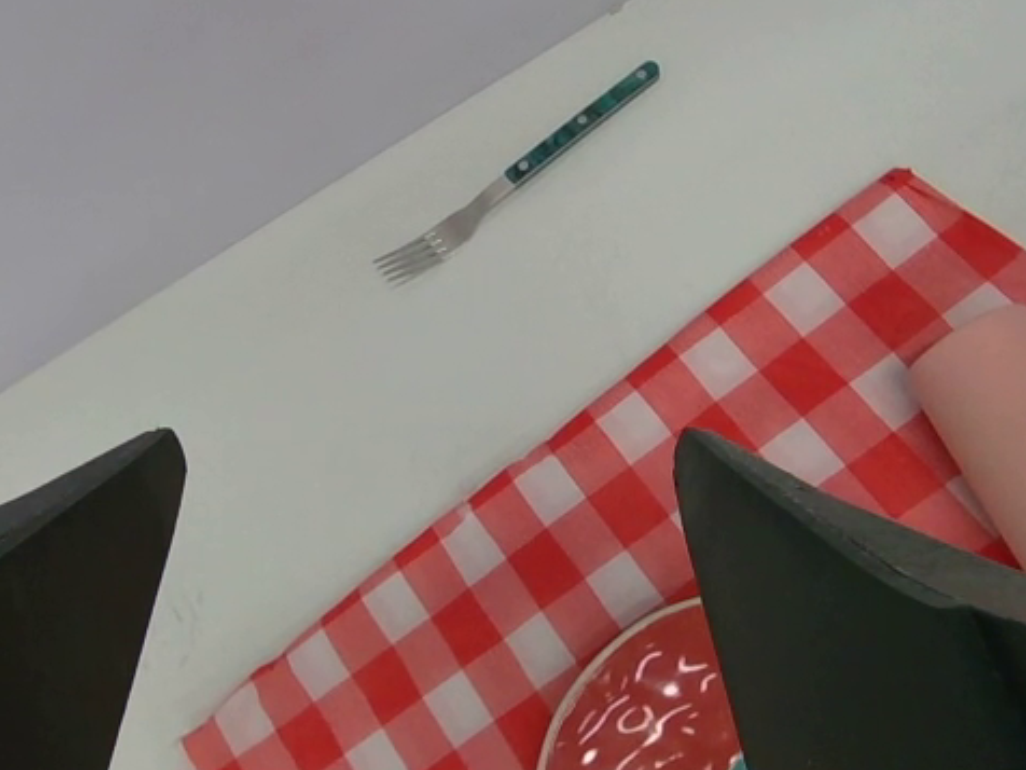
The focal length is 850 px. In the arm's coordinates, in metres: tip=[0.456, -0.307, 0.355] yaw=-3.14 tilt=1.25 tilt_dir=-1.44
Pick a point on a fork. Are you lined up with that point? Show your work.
Fork: pixel (432, 249)
Where the gripper would land, going straight down: (668, 582)
Offset right in the picture ≈ -0.130 m
Offset up in the picture ≈ 0.214 m
Picture right, in the arm's axes = (cos(yaw), sin(yaw)) = (cos(-3.14), sin(-3.14)) = (-1.000, -0.002)
Picture up, in the arm's axes = (-sin(yaw), cos(yaw)) = (0.002, -1.000)
Move = offset right · picture right + offset up · picture up = -0.130 · (-1.000, -0.002) + 0.214 · (0.002, -1.000) = (0.130, -0.214) m
Goal = tip + move = (0.456, -0.307) + (0.130, -0.214) = (0.586, -0.521) m
Length of the move = √(0.130² + (-0.214)²) = 0.250 m
Lined up (within 0.02 m)? 0.250 ≥ 0.02, so no
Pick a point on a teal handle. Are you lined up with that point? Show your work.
Teal handle: pixel (598, 111)
Where the gripper would land, going straight down: (668, 582)
Offset right in the picture ≈ -0.016 m
Offset up in the picture ≈ 0.288 m
Picture right, in the arm's axes = (cos(yaw), sin(yaw)) = (cos(-3.14), sin(-3.14)) = (-1.000, -0.002)
Picture up, in the arm's axes = (-sin(yaw), cos(yaw)) = (0.002, -1.000)
Move = offset right · picture right + offset up · picture up = -0.016 · (-1.000, -0.002) + 0.288 · (0.002, -1.000) = (0.017, -0.288) m
Goal = tip + move = (0.456, -0.307) + (0.017, -0.288) = (0.473, -0.595) m
Length of the move = √(0.017² + (-0.288)²) = 0.289 m
Lined up (within 0.02 m)? 0.289 ≥ 0.02, so no
